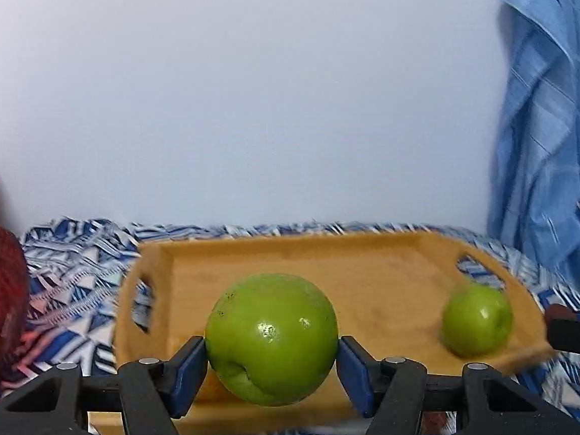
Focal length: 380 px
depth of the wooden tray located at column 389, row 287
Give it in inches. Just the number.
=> 14.3
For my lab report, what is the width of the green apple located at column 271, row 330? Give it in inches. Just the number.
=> 2.0
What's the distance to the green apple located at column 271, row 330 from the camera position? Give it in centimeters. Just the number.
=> 12.7
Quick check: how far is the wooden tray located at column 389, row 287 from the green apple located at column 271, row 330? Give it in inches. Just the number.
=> 10.4
